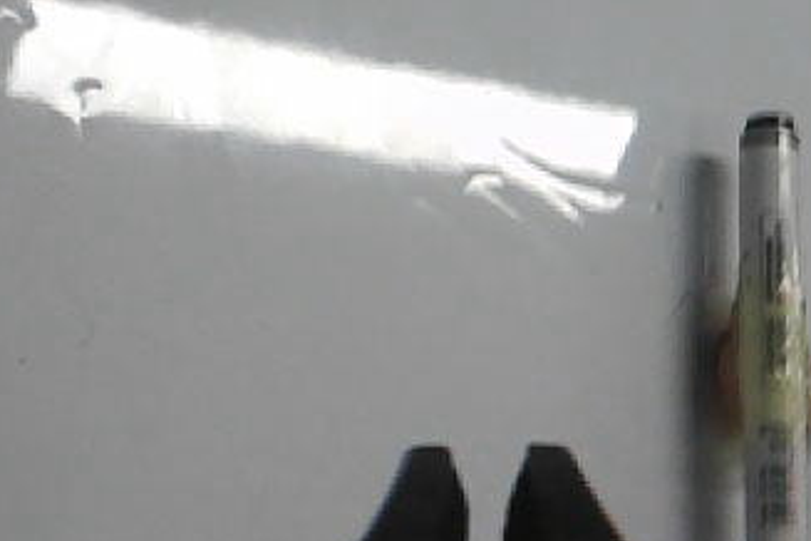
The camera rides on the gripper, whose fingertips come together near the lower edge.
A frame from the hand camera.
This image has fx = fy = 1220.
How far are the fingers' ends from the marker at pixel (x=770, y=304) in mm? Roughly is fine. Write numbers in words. One hundred eighty-seven millimetres.
